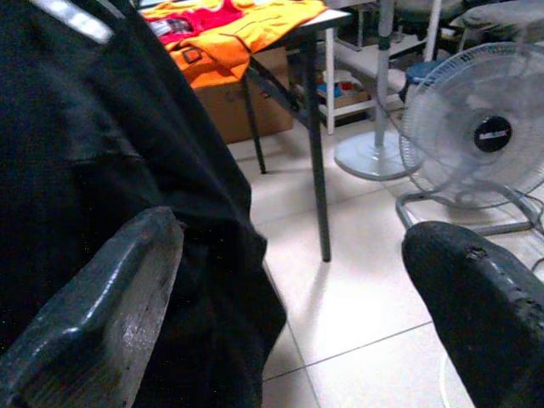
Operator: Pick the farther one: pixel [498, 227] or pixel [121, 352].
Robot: That would be pixel [498, 227].
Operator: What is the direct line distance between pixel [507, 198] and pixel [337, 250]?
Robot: The distance is about 0.527 meters.
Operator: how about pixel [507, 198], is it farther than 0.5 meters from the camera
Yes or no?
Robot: Yes
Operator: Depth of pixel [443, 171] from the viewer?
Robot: Maybe 0.992 meters.
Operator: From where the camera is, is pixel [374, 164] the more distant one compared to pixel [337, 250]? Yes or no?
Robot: Yes
